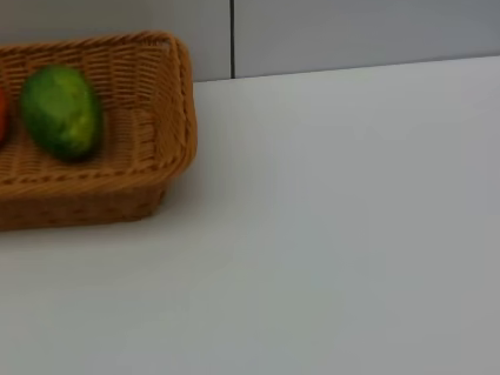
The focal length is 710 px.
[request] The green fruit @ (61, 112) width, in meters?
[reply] Roughly 0.062 meters.
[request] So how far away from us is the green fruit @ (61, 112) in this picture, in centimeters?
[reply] Roughly 55.6 centimeters.
